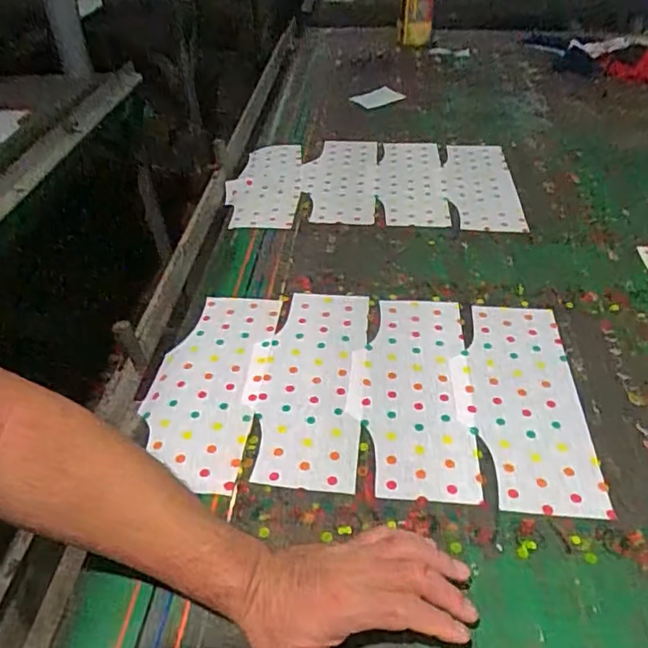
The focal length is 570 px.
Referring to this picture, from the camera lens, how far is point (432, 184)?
985 millimetres

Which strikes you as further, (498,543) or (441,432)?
(441,432)

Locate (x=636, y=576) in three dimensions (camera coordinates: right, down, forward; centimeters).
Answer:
(26.2, 21.2, 47.4)

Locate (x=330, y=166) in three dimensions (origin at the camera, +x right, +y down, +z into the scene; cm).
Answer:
(1.2, -30.0, 108.0)

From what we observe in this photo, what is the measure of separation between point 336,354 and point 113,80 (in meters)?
2.02

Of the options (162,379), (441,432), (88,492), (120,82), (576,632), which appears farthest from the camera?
(120,82)

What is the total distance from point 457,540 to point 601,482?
158 mm

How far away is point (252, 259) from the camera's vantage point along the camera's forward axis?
2.810 feet

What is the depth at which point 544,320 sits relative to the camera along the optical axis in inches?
28.16

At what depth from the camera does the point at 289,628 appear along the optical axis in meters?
0.40

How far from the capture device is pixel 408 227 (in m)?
0.91

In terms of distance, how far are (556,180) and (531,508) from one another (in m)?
0.67

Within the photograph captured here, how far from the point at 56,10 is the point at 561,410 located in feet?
7.95

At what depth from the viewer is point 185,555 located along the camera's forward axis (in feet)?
1.35

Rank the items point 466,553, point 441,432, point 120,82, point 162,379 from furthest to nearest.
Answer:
point 120,82 > point 162,379 > point 441,432 > point 466,553

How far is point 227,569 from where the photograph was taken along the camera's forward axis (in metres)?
0.42

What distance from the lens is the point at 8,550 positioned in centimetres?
49.1

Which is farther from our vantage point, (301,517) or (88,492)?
(301,517)

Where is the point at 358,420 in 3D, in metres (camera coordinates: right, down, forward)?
(0.036, 0.102, 0.602)

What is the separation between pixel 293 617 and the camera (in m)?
0.40

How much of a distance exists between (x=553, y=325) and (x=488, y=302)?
0.09 meters

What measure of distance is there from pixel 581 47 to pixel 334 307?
1.26 meters
